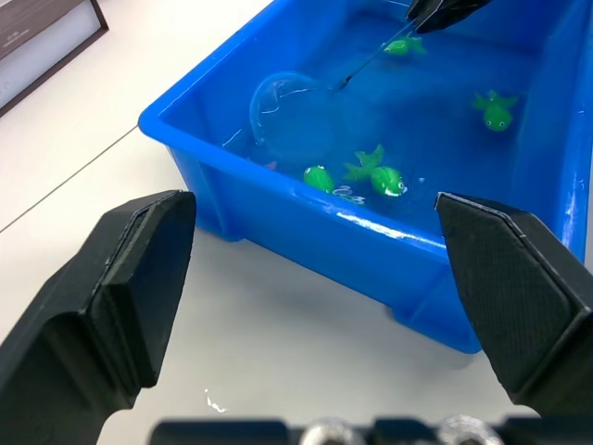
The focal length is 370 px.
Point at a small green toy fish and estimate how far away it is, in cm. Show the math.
Location: (497, 115)
Endpoints: (474, 106), (511, 115)
Size in the image = sqrt((511 - 474)**2 + (115 - 106)**2) = 38 px
Physical size ~ 2.5 cm
Distance from the camera = focal length * physical size / size in the image = 370 * 2.5 / 38 = 24.3 cm
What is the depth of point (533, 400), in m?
0.065
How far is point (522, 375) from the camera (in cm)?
6.5
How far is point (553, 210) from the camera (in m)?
0.149
